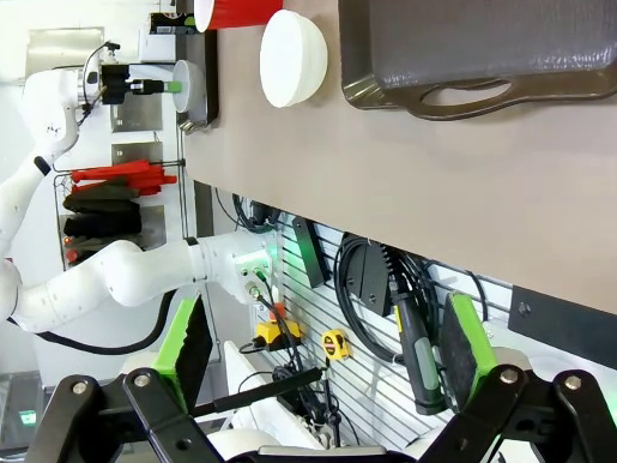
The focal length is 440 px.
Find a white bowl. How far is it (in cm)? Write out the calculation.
Location: (295, 50)
Edge pixels: (294, 12), (294, 103)
Apparent size = 103 - 12 = 91 px
Real size ~ 10.1 cm
Distance = focal length * real size / apparent size = 440 * 10.1 / 91 = 48.8 cm
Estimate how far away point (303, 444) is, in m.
0.844
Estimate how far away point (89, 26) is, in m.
3.489
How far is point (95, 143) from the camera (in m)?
3.894
